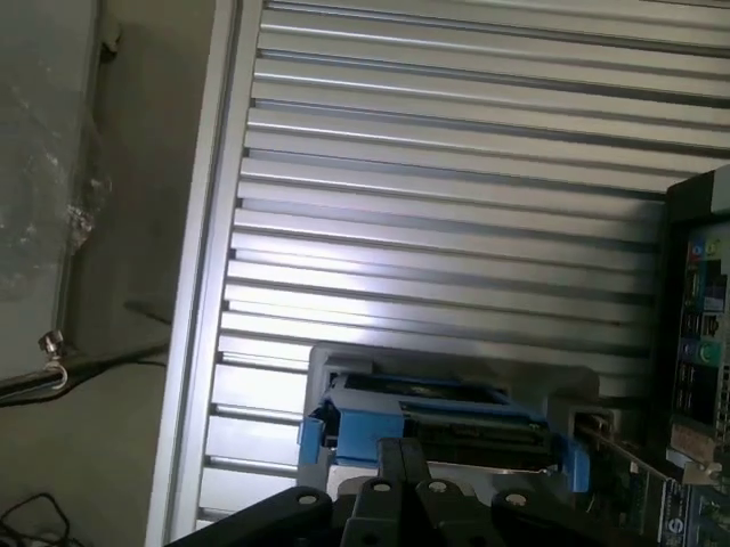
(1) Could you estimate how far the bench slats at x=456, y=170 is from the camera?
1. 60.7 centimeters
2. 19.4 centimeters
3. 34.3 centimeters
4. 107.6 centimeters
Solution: 3. 34.3 centimeters
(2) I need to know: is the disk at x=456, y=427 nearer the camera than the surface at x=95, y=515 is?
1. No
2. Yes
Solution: 2. Yes
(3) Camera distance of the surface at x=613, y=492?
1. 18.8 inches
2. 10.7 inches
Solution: 2. 10.7 inches
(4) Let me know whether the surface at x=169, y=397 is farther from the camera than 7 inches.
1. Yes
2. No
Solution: 1. Yes
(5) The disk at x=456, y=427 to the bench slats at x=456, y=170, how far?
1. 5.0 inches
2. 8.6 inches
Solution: 2. 8.6 inches
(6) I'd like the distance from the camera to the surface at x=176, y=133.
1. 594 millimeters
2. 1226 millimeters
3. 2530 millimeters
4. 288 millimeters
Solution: 2. 1226 millimeters
